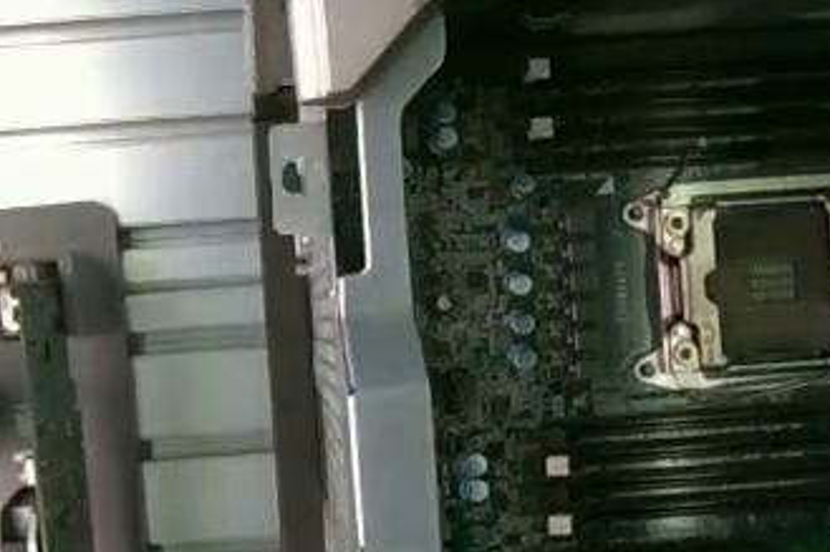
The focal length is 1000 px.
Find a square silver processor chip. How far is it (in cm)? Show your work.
Pixel: (773, 265)
Edge pixels: (761, 179), (777, 380)
Size in pixels = √((777 - 761)² + (380 - 179)²) = 202 px
True size ≈ 7.2 cm
Distance from the camera = focal length × true size / size in pixels = 1000 × 7.2 / 202 = 35.6 cm
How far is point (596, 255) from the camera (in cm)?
35.1
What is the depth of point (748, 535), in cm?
35.5
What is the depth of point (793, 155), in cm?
35.5
